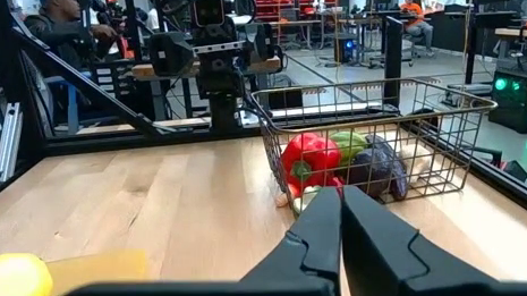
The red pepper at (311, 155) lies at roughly 19 in from the camera.
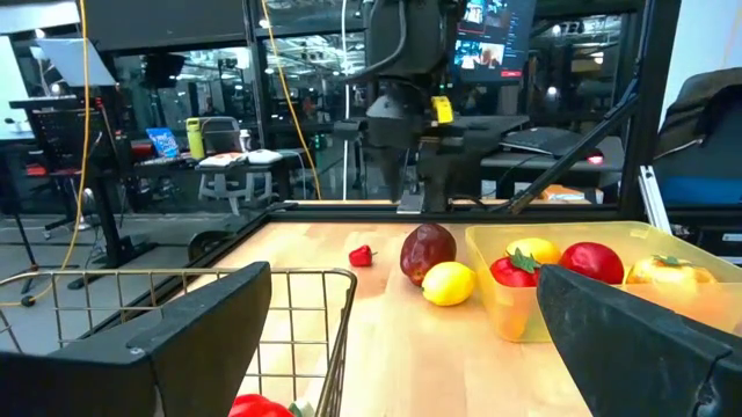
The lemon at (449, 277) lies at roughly 18 in from the camera.
